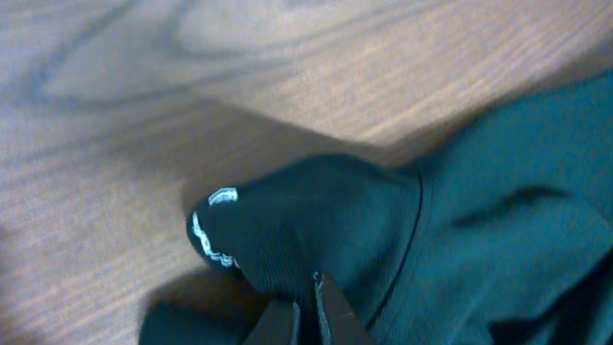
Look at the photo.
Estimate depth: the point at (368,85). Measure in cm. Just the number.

24.7

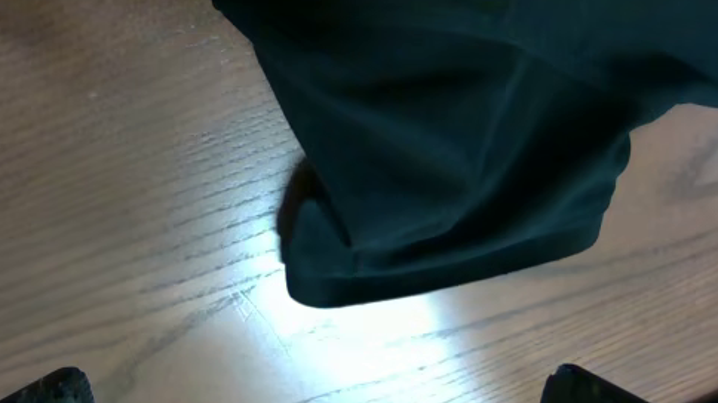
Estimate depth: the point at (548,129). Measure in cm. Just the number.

21.3

